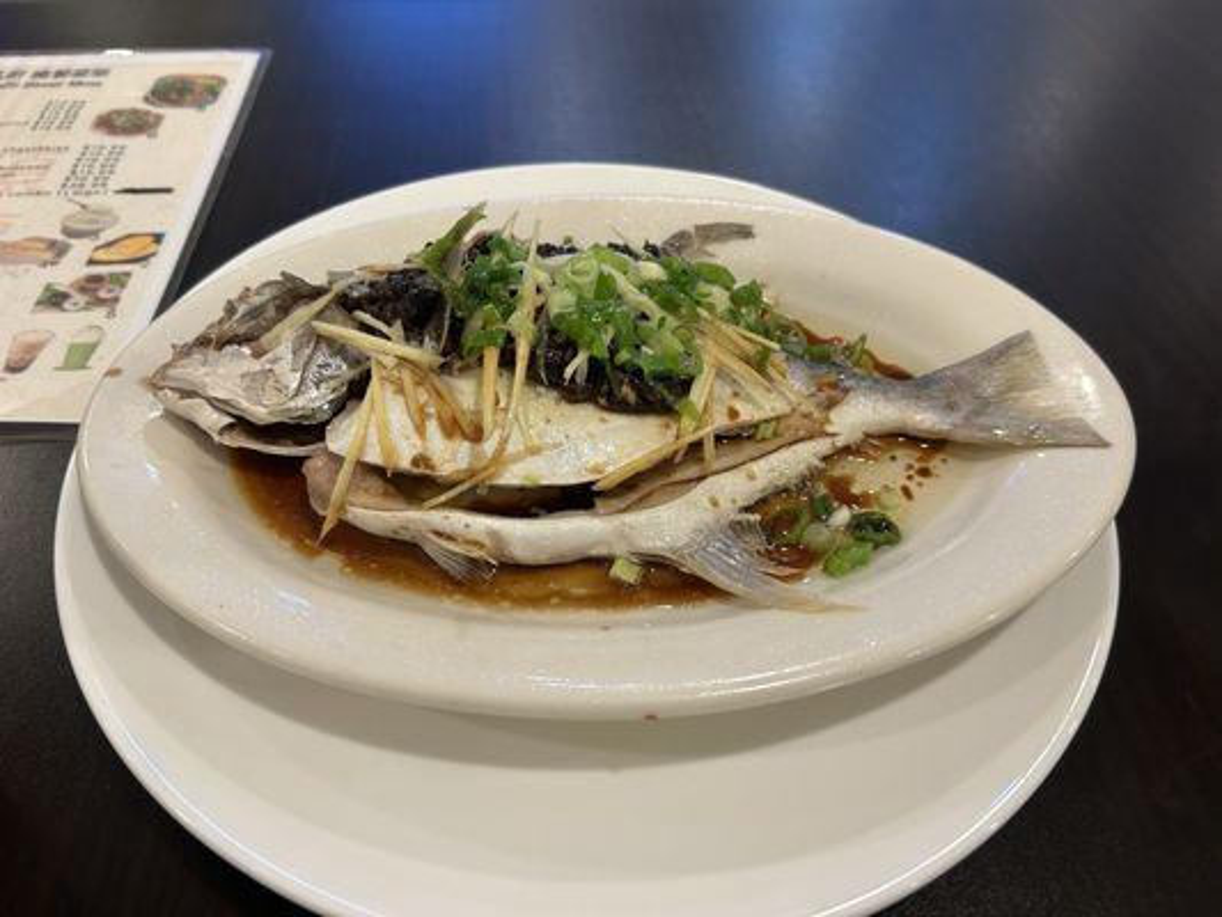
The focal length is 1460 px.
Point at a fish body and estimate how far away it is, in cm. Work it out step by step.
Location: (572, 402)
Opposite edges: (152, 381), (1101, 443)
Size in pixels = sqrt((1101 - 152)^2 + (443 - 381)^2) = 951 px
True size ≈ 30.0 cm
Distance from the camera = focal length * true size / size in pixels = 1460 * 30.0 / 951 = 46.1 cm
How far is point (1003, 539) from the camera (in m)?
0.420
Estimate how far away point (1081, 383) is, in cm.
46.4
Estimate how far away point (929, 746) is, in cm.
40.0
